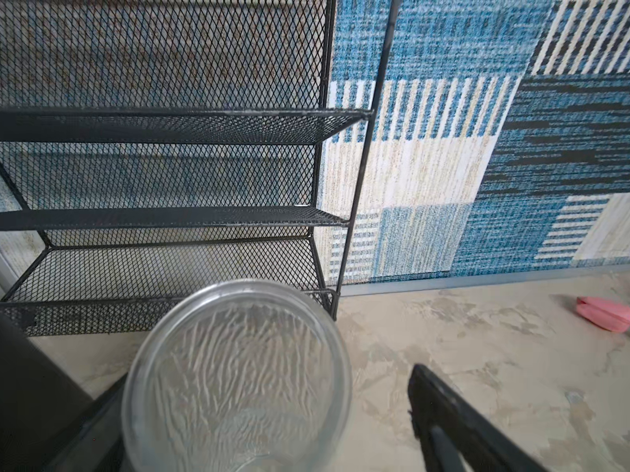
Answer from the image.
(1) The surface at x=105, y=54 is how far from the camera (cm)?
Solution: 21.1 cm
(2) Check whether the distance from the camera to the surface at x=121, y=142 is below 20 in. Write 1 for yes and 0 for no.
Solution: 1
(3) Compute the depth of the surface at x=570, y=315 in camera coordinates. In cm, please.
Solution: 39.0 cm
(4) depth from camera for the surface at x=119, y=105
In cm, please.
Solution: 23.4 cm
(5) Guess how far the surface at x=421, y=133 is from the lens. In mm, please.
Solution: 330 mm
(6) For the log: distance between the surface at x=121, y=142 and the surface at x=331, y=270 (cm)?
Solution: 30.7 cm
